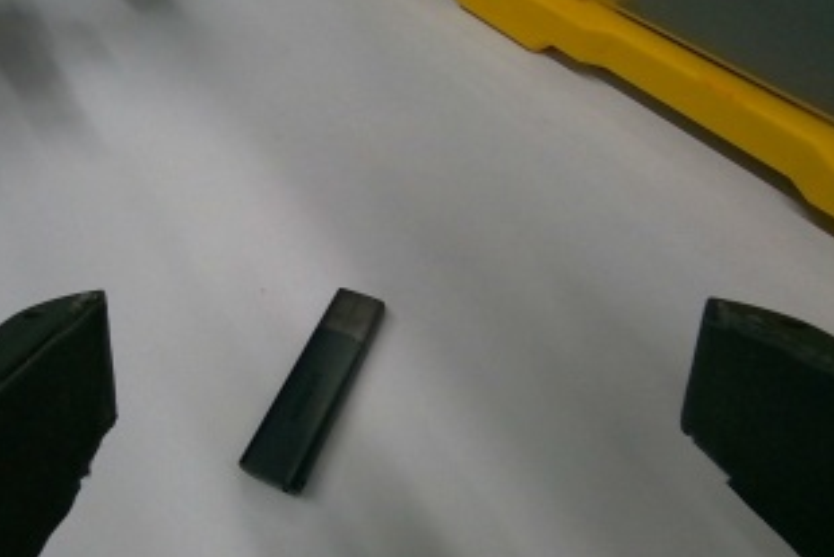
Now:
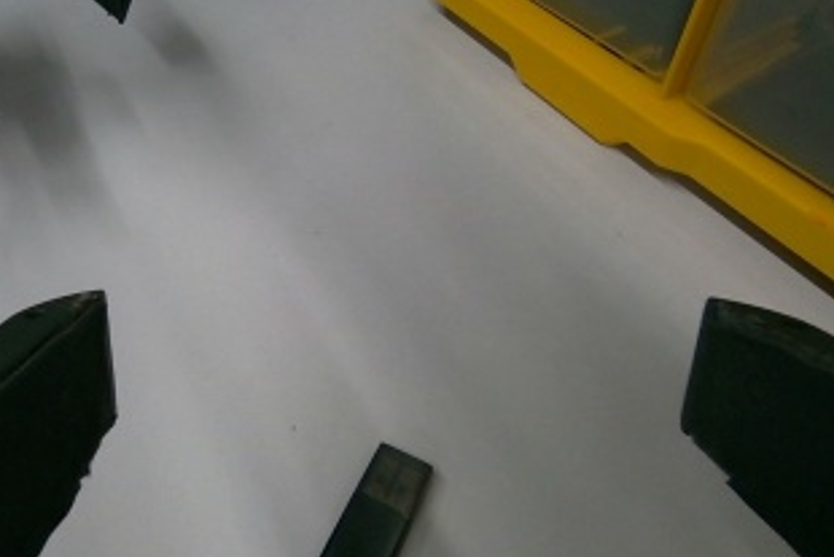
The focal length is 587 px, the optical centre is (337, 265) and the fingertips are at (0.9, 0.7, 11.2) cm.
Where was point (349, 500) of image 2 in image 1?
[309, 338]
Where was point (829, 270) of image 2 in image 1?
[721, 130]
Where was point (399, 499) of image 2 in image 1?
[355, 328]
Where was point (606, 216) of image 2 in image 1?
[535, 107]
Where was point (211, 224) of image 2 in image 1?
[182, 142]
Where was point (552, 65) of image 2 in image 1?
out of view
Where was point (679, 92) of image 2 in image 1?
out of view
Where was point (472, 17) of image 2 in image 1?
out of view
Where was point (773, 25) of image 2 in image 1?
out of view
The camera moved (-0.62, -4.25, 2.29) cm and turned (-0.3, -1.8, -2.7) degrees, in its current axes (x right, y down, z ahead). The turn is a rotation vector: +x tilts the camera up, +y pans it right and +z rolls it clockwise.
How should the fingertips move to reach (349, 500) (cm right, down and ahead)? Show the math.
Same point in image 1: (309, 338)
Lens distortion: small
With the camera's turn undone = (309, 338) rotated by (0.3, 1.8, 2.7) degrees = (324, 334)
Parallax in y = 334 − 500 = -166 px
Pixels from centre = 334 − 265 = 69 px
Depth = (focal length × move down − pixels from centre × move ahead) / parallax = (587 × (-4.25) − 69 × 2.29) / (-166) = (-2494.75 − 158.01) / (-166) = -2652.76 / (-166) = 16.0 cm
Right of the camera = (x − centre x) × depth / focal length = (349 − 337) × 16.0 / 587 = 0.3 cm
Down from the camera = (y − centre y) × depth / focal length = (500 − 265) × 16.0 / 587 = 6.4 cm
Offset = (right, down, depth) − fingertips = (0.3, 6.4, 16.0) − (0.9, 0.7, 11.2) = (-0.6, 5.7, 4.8) cm
Would closing now pinch that exact spot? no
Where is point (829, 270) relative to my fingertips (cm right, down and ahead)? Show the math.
Same point in image 1: (721, 130)
Lens distortion: small
With the camera's turn undone = (721, 130) rotated by (0.3, 1.8, 2.7) degrees = (755, 143)
Parallax in y = 143 − 270 = -127 px
Pixels from centre = 143 − 265 = -122 px
Depth = (focal length × move down − pixels from centre × move ahead) / parallax = (587 × (-4.25) − (-122) × 2.29) / (-127) = (-2494.75 − (-279.38)) / (-127) = -2215.37 / (-127) = 17.4 cm
Right of the camera ≈ 14.8 cm
Down from the camera ≈ 0.1 cm
Offset = (right, down, depth) − fingertips = (14.8, 0.1, 17.4) − (0.9, 0.7, 11.2) = (13.9, -0.6, 6.2) cm
Would closing now pinch that exact spot? no
